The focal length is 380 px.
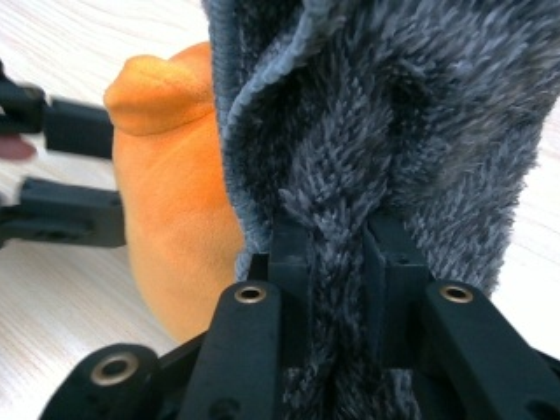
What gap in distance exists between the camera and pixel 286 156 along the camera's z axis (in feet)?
0.30

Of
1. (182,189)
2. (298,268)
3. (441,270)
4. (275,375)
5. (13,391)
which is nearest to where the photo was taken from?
(275,375)

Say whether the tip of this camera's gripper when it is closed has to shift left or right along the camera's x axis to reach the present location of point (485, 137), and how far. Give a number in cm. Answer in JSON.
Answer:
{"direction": "right", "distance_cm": 3.5}

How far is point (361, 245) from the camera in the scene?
90 mm

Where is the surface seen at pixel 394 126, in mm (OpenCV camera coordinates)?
(27, -20, 88)

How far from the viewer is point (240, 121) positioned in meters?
0.08

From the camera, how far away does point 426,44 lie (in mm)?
77

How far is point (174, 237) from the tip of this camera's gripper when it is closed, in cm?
4.6

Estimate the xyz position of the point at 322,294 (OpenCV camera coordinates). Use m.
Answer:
(0.010, 0.020, 0.090)

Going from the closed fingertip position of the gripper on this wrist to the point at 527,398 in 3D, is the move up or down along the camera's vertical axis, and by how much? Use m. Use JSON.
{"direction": "down", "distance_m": 0.017}

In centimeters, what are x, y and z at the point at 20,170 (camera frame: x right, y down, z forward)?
(-16.3, -2.5, 24.5)

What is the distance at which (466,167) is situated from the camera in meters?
0.09

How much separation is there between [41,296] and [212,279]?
0.14 metres

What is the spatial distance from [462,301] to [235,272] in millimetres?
61

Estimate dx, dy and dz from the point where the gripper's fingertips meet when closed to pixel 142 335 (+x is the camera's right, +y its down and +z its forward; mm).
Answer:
(-82, 55, 78)

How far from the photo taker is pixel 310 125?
86mm

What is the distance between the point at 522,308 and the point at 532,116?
0.14 metres

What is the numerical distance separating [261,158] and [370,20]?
0.122 ft

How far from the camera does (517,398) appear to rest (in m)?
0.05

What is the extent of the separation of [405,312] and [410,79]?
4.9 cm

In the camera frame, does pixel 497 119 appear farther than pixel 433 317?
Yes

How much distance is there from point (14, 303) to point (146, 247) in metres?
0.12

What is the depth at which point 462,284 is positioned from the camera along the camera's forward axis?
71mm

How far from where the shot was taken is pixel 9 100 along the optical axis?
15.9 cm

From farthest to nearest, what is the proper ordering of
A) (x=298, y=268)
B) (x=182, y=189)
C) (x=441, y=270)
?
(x=182, y=189) → (x=441, y=270) → (x=298, y=268)

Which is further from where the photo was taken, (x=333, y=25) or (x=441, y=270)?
(x=441, y=270)
